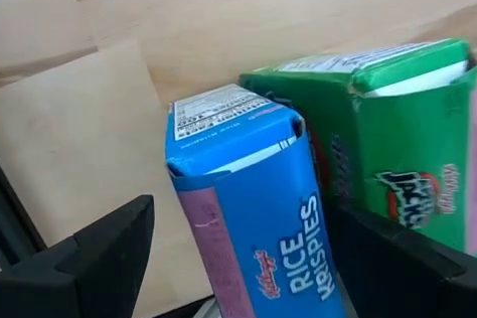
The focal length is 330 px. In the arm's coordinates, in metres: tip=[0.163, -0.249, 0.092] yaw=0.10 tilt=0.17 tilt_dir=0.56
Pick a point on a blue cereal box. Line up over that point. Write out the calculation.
Blue cereal box: at (257, 221)
Where the gripper would land: (243, 211)
Gap right in the image ≈ -0.001 m
Gap up in the image ≈ 0.007 m, ignoring height (the point only appears below the landing spot because of the viewpoint)
Image right, in the arm's axes = (cos(yaw), sin(yaw)) = (cos(0.10), sin(0.10)) = (0.995, 0.100)
Image up, in the arm's axes = (-sin(yaw), cos(yaw)) = (-0.100, 0.995)
Move = gap right * image right + gap up * image up = -0.001 * (0.995, 0.100) + 0.007 * (-0.100, 0.995) = (-0.002, 0.007) m
Target = tip + move = (0.163, -0.249) + (-0.002, 0.007) = (0.161, -0.242) m
Length of the move = sqrt((-0.002)^2 + 0.007^2) = 0.007 m
Lined up already (within 0.02 m)? 0.007 < 0.02, so yes
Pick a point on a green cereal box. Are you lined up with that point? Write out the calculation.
Green cereal box: at (398, 162)
Where the gripper would land: (243, 211)
Gap right in the image ≈ 0.041 m
Gap up in the image ≈ 0.020 m
Image right, in the arm's axes = (cos(yaw), sin(yaw)) = (cos(0.10), sin(0.10)) = (0.995, 0.100)
Image up, in the arm's axes = (-sin(yaw), cos(yaw)) = (-0.100, 0.995)
Move = gap right * image right + gap up * image up = 0.041 * (0.995, 0.100) + 0.020 * (-0.100, 0.995) = (0.039, 0.024) m
Target = tip + move = (0.163, -0.249) + (0.039, 0.024) = (0.202, -0.225) m
Length of the move = sqrt(0.039^2 + 0.024^2) = 0.046 m
Lined up (within 0.02 m)? 0.046 >= 0.02, so no
